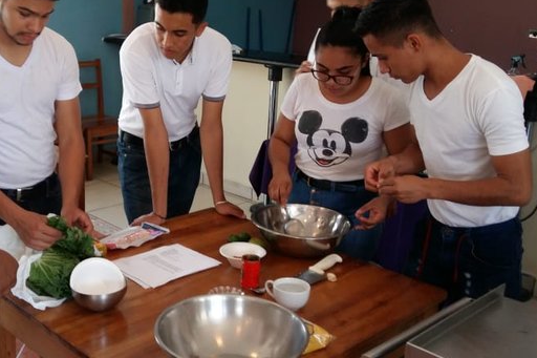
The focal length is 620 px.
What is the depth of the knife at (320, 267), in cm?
162.1
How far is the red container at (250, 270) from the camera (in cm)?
153.4
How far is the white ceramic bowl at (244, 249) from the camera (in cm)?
172.6
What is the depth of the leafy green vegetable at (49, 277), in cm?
144.6
